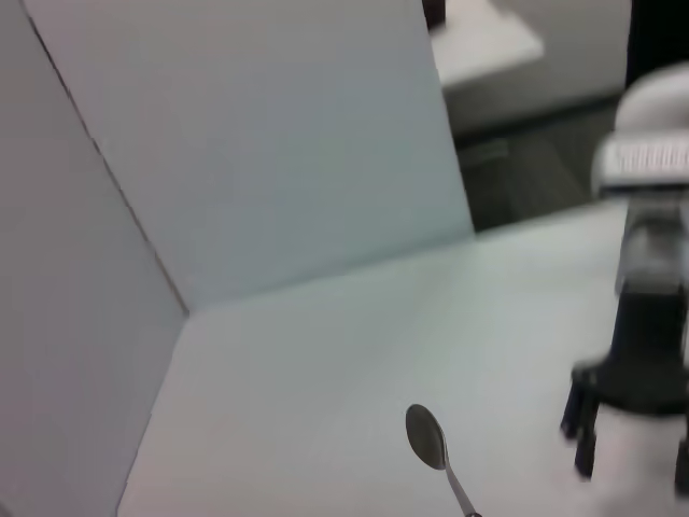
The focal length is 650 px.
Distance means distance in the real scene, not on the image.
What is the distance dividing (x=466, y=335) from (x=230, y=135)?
0.336m

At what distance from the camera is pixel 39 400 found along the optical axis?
0.541 meters

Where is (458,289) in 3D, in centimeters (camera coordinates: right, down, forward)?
(13.3, 3.1, 72.0)

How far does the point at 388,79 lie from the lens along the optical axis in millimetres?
704

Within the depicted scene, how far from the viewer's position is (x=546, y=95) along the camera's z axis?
2343mm

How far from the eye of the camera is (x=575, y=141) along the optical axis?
7.017 ft

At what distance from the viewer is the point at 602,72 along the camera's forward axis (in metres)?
2.296

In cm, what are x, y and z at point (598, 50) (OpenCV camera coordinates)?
(88.7, -72.0, 225.4)

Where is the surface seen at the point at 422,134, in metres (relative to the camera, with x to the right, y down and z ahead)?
(0.096, -0.143, 0.739)

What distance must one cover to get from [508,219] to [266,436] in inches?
54.92

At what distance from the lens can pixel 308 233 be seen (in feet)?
2.630

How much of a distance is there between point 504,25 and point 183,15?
114.4 cm

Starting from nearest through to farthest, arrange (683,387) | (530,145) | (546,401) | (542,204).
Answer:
(683,387) → (546,401) → (542,204) → (530,145)

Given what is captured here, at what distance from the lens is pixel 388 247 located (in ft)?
2.679

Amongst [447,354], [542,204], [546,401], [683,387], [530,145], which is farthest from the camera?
[530,145]

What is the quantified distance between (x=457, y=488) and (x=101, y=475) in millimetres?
321

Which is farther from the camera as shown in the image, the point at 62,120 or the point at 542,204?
the point at 542,204

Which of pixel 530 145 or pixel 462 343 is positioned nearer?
pixel 462 343

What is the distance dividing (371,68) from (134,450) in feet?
1.521

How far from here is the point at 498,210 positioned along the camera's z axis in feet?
6.317

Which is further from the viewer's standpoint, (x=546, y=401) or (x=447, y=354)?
(x=447, y=354)

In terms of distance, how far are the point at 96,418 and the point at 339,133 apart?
386 mm

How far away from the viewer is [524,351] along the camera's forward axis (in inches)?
24.03
